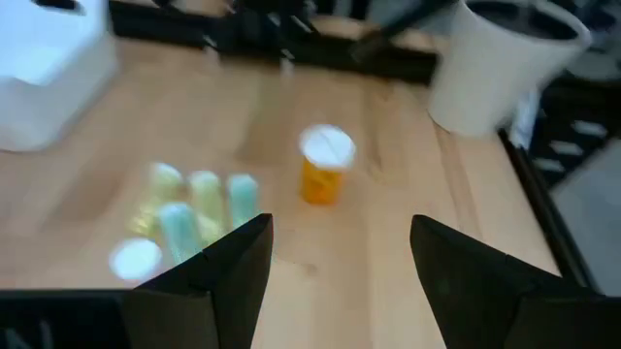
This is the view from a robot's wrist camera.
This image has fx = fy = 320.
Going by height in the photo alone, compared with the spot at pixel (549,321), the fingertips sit higher.
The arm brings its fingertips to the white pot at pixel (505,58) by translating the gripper 18.4 centimetres right, 6.2 centimetres up and 24.3 centimetres forward.
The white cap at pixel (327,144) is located 16.7 centimetres from the end effector's fingertips.
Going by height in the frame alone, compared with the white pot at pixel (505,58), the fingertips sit lower.
